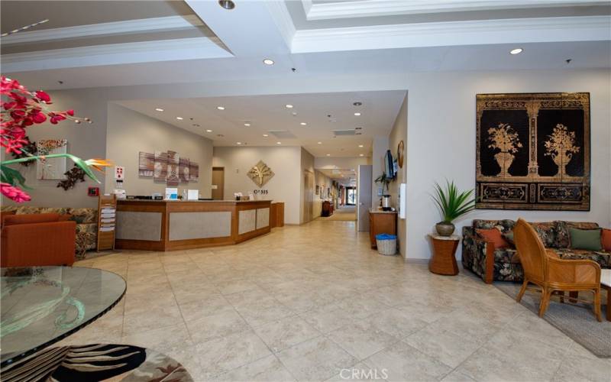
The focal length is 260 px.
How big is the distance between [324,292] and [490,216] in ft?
10.8

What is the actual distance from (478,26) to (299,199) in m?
7.32

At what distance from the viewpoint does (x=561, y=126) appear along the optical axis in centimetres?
435

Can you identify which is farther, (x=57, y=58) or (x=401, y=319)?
(x=57, y=58)

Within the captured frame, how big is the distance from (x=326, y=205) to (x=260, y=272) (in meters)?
11.6

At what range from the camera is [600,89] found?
4320mm

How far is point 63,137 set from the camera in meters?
5.81

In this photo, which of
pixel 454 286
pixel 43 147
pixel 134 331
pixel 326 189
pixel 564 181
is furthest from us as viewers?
pixel 326 189

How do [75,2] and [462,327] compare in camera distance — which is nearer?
[462,327]

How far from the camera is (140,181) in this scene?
21.2 ft

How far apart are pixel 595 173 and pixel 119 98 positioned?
29.7 ft

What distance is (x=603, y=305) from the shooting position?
9.67 ft

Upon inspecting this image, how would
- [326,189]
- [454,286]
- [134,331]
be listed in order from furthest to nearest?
1. [326,189]
2. [454,286]
3. [134,331]

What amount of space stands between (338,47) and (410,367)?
409 centimetres

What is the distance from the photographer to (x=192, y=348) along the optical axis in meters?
1.99

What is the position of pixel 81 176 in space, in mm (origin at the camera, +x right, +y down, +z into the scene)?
(-4902, -326, 5719)

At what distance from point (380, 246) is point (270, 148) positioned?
245 inches

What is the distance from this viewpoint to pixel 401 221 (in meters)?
5.21

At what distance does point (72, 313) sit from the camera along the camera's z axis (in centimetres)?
128

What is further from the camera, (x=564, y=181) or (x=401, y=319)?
(x=564, y=181)

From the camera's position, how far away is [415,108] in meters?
4.64

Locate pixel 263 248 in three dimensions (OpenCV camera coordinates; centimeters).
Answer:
(-92, 127, 575)

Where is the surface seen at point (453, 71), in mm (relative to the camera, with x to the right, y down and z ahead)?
(2581, -2087, 4566)
